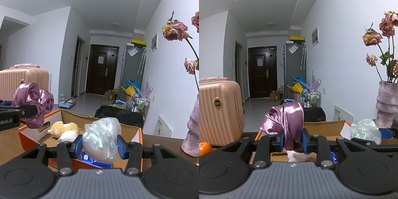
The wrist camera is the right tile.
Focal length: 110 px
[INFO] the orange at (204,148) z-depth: 248 mm.
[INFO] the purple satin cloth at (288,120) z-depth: 133 mm.
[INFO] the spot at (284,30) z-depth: 3831 mm.
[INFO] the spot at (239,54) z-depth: 3365 mm.
